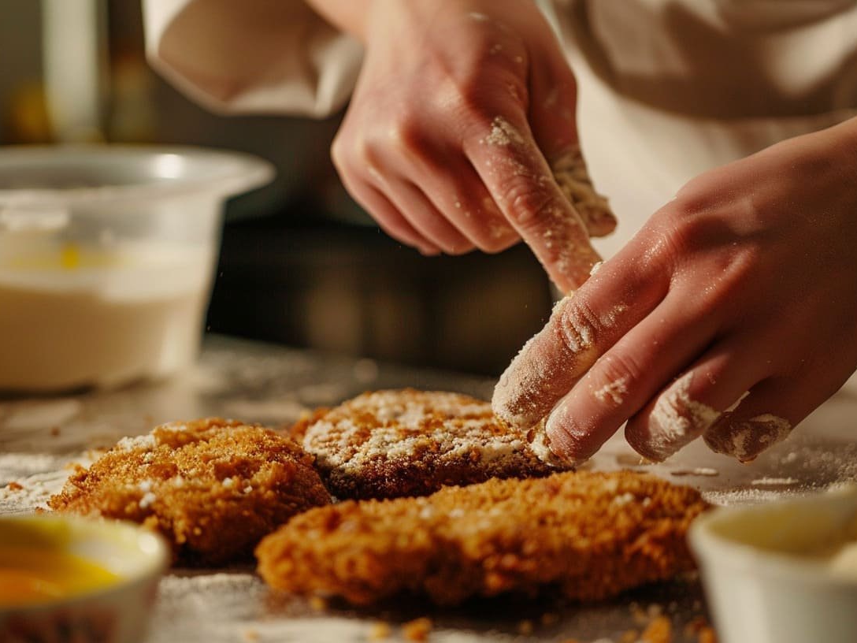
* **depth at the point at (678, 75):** 843 millimetres
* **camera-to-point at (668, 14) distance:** 831 millimetres
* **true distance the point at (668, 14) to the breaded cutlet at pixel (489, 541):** 358 millimetres
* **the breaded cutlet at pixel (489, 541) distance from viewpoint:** 563 millimetres
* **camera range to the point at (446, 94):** 701 millimetres
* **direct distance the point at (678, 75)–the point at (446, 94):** 185 millimetres
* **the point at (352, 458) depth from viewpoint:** 668 millimetres
